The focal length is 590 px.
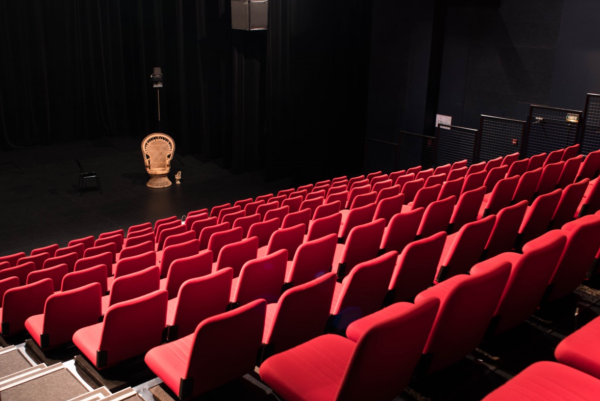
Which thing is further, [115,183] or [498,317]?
[115,183]

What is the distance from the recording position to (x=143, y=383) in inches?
117

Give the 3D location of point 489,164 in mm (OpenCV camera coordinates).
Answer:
(2449, -469, 7734)

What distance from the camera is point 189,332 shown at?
3393mm

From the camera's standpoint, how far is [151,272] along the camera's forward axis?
373 centimetres

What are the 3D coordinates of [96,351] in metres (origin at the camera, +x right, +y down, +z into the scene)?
(-1.08, 0.80, 3.06)

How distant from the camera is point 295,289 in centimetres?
264

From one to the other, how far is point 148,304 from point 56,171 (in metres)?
8.70

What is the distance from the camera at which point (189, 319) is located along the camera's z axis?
10.8 feet

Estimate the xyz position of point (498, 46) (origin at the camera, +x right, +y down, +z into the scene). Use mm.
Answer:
(3644, -2822, 10997)

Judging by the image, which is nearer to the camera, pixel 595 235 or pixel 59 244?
pixel 595 235

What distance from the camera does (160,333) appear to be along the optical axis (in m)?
3.21

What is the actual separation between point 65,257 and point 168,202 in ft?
12.7

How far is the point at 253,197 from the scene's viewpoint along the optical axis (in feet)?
33.1

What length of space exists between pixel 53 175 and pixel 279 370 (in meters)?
9.31

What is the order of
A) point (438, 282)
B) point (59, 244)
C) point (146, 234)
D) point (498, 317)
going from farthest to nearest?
point (59, 244) → point (146, 234) → point (438, 282) → point (498, 317)

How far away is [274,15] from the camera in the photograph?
33.9ft

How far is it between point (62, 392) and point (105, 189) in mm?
7305

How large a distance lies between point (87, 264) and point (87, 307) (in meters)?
1.46

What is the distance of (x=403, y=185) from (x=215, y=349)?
4.57m

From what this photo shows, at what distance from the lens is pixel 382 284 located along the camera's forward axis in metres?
3.25

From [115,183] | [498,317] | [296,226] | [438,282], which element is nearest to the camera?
[498,317]
